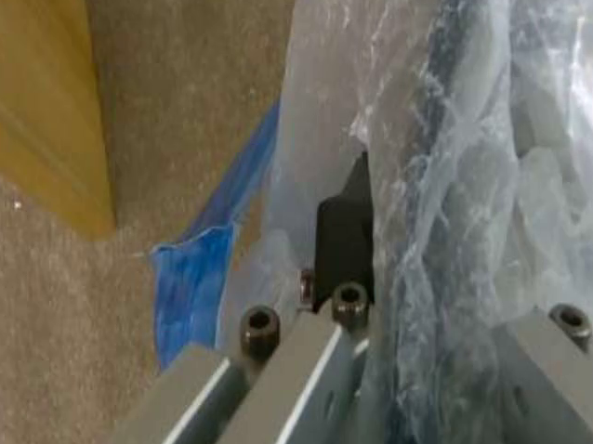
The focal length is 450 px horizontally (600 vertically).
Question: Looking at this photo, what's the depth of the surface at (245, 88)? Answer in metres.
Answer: 0.542 m

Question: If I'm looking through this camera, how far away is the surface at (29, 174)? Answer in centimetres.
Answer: 32.7 cm

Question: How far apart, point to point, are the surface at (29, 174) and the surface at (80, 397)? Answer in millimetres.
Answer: 210 mm

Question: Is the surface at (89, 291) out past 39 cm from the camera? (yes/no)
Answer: Yes

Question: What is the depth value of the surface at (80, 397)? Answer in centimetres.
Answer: 46.8 cm

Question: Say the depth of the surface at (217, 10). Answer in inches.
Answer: 22.4 in

